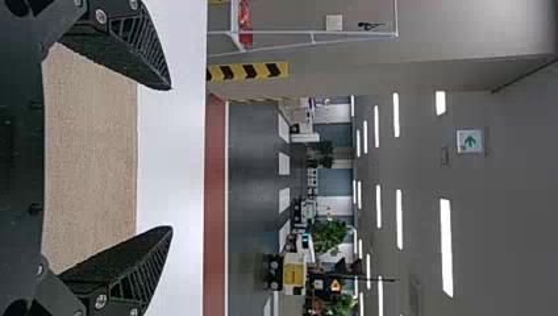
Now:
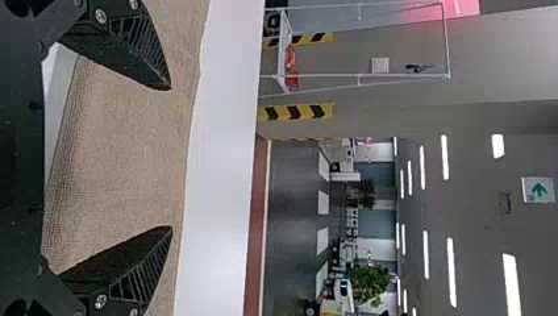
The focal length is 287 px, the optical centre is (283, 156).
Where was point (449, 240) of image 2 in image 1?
[398, 191]
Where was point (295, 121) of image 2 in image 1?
[251, 81]
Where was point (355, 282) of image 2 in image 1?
[316, 236]
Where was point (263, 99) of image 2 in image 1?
[218, 57]
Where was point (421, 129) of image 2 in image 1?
[373, 88]
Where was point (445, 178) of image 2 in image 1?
[396, 136]
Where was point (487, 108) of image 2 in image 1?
[430, 66]
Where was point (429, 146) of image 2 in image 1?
[383, 106]
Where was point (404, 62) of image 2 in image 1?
[357, 20]
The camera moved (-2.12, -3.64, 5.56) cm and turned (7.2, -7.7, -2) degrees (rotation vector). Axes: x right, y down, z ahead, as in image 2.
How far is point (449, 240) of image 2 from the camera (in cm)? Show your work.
Match in image 1: (398, 191)
Lens distortion: small
With the camera's turn undone = (398, 191) rotated by (-7.2, 7.7, 2) degrees = (447, 237)
Shift in y = 237 - 240 = -3 px, too small to triangulate
Depth by eye: about 572.2 cm
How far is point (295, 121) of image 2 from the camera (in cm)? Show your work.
Match in image 1: (251, 81)
Lens distortion: small
With the camera's turn undone = (251, 81) rotated by (-7.2, 7.7, 2) degrees = (292, 118)
Shift in x = 292 - 295 = -3 px, too small to triangulate
Depth by eye: about 241.9 cm
